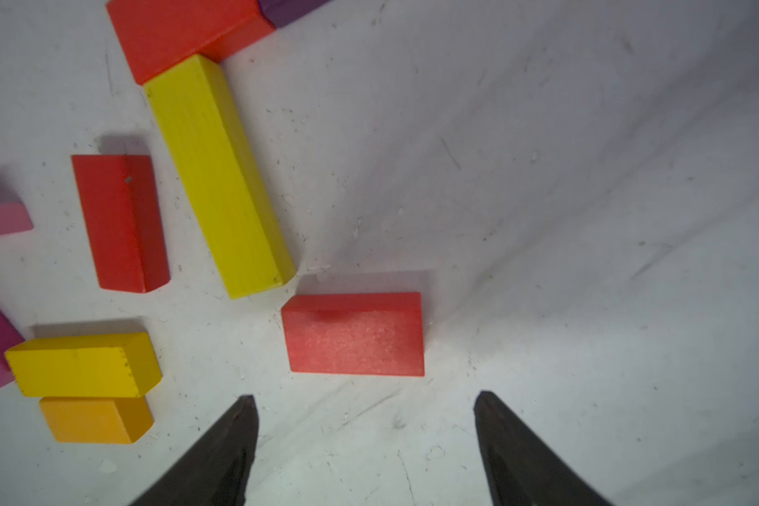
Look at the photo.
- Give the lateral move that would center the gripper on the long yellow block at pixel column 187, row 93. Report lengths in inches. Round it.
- 3 inches left.
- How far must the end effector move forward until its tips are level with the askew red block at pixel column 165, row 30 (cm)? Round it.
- About 7 centimeters.
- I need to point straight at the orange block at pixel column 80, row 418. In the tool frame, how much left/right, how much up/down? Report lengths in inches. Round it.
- 7 inches left, then 3 inches down.
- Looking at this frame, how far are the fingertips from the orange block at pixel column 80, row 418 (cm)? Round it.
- About 19 centimeters.
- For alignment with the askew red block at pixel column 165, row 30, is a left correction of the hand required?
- Yes.
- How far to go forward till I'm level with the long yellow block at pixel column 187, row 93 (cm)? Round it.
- About 6 centimeters.
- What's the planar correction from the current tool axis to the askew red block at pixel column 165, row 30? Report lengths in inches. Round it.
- 3 inches left, then 4 inches up.
